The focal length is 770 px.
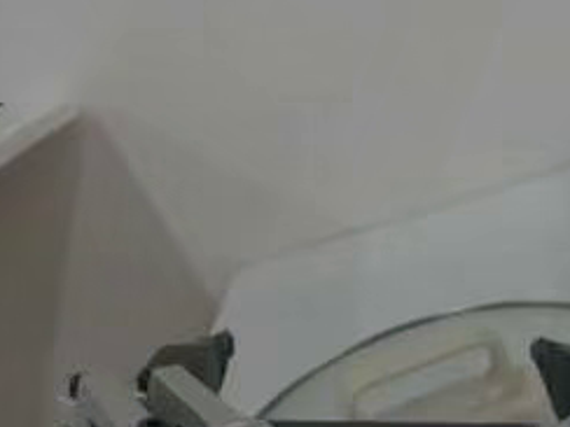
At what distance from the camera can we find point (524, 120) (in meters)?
0.662

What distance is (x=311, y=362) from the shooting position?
0.538 meters

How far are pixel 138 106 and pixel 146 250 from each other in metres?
0.142

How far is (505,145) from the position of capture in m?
0.673

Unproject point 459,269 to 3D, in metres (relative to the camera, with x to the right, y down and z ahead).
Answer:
(0.133, 0.042, 0.580)

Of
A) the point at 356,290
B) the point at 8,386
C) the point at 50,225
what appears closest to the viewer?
the point at 356,290

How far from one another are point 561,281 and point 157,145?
384 millimetres

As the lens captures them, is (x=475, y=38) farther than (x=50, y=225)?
No

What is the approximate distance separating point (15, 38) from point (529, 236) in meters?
0.477

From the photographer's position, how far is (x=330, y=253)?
697 mm

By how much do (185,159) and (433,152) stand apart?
22.7 centimetres

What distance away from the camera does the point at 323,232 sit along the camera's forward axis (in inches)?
28.60

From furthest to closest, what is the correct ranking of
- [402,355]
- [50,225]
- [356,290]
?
[50,225] > [356,290] > [402,355]

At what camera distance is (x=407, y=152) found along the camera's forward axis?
68.8cm

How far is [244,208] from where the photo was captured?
2.395 feet

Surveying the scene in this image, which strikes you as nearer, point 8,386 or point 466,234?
point 466,234

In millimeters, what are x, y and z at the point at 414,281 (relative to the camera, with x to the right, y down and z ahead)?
(100, 51, 587)

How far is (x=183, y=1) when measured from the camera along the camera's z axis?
2.185 feet

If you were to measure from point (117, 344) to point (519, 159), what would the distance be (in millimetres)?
436

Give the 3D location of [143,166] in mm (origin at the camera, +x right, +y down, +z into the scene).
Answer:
(-129, -44, 727)

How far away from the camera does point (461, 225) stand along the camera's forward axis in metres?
0.645

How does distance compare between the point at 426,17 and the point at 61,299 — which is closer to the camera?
the point at 426,17

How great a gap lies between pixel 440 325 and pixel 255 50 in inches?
11.87
